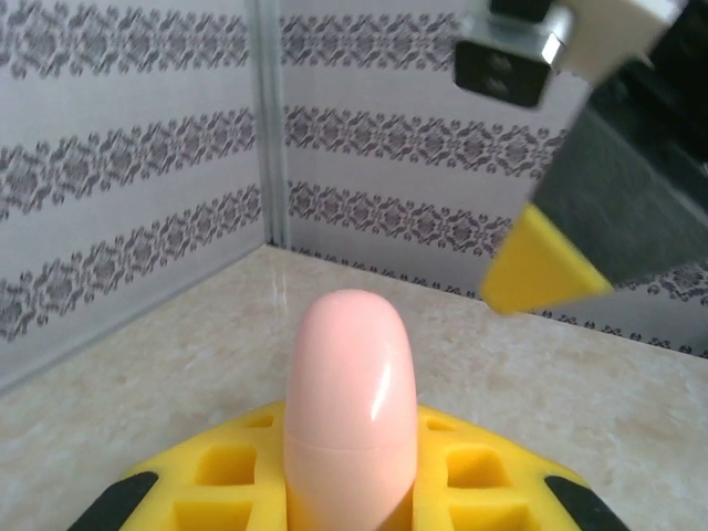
quick q: pixel (283, 243) under 2 metres from the cam?
yes
quick q: pixel (337, 443) under 0.12 metres from the cam?
yes
quick q: the pink charging case at (347, 409) under 0.1 metres from the cam?
yes
quick q: pixel (657, 321) under 1.3 metres from the cam?
yes
quick q: pixel (551, 239) under 0.3 metres from the cam?
yes
quick q: pixel (475, 187) under 0.3 metres from the cam?
no
How far into the scene is pixel (506, 483), counting from the camera? (Unit: m)
around 0.062 metres
Work out how far pixel (220, 156) is from the pink charging case at (347, 409). (Unit: m)
around 0.707 metres
